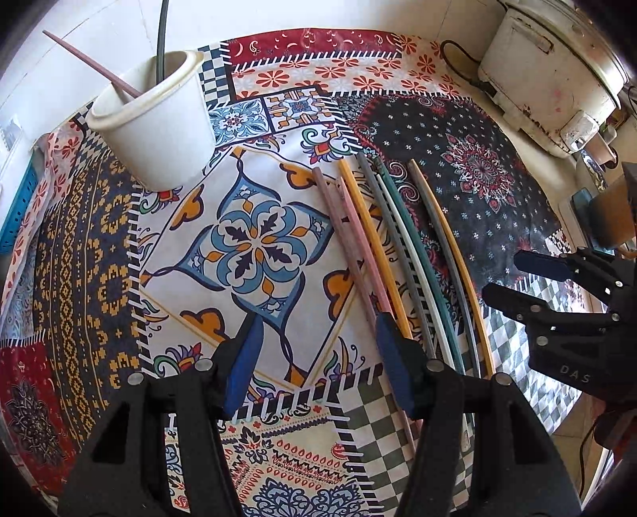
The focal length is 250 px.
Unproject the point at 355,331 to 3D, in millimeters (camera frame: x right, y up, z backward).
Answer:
(23, -47, -149)

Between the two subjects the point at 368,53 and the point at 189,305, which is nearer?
the point at 189,305

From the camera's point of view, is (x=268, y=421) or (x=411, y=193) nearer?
(x=268, y=421)

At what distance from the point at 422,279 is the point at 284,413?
0.420 feet

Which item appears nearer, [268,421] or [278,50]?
[268,421]

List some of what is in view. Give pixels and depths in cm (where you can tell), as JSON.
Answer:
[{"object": "loose chopsticks", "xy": [398, 247], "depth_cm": 16.7}, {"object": "big patchwork cloth", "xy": [99, 238]}, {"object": "white cup", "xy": [159, 119], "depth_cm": 10.9}, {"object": "worn white cooker", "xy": [549, 67]}]

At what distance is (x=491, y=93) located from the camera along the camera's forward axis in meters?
0.256

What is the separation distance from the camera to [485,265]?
0.172 m

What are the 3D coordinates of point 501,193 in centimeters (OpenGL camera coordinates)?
(19.6, 6.8, -20.4)

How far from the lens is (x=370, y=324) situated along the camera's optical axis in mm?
150

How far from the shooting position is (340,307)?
15.3cm

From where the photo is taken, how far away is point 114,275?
14.5cm

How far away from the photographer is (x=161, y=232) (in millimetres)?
159

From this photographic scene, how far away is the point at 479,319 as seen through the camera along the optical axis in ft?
0.499

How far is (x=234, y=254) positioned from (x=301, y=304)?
5.6 centimetres

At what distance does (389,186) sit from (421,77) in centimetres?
24.9

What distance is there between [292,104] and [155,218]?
0.170 m

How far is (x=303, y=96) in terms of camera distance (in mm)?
223
